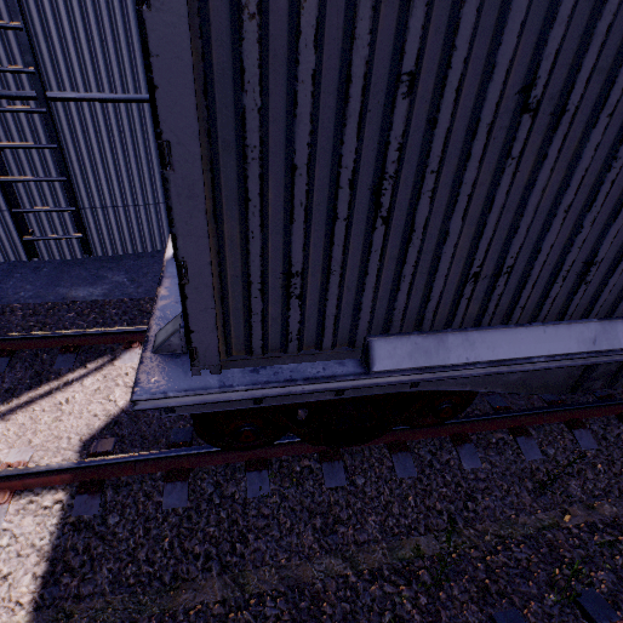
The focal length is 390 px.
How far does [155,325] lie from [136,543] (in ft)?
6.28

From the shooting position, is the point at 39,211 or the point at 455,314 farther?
the point at 39,211

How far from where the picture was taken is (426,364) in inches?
127

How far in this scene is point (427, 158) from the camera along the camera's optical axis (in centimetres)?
241

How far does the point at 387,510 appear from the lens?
150 inches

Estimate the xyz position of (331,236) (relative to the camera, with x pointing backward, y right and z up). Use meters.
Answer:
(-2.60, 0.14, 0.50)

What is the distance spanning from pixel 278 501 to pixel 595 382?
139 inches

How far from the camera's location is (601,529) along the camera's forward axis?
3.83 metres

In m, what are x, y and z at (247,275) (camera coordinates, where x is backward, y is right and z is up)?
(-2.65, -0.43, 0.24)

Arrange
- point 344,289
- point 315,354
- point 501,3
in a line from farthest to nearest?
point 315,354 → point 344,289 → point 501,3

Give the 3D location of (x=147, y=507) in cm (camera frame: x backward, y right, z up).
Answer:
(-363, -153, -182)

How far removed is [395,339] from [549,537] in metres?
2.59

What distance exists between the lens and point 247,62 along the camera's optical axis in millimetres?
1954

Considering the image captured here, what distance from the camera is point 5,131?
6237mm

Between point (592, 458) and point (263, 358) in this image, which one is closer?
point (263, 358)

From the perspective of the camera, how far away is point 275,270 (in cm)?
270

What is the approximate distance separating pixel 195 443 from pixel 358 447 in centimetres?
177

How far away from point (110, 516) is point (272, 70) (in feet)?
12.6

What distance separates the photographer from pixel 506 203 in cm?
273

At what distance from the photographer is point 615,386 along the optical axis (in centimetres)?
418

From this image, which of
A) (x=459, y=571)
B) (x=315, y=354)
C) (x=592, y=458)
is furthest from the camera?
(x=592, y=458)

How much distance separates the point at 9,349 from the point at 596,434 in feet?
24.6

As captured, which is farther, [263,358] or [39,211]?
[39,211]
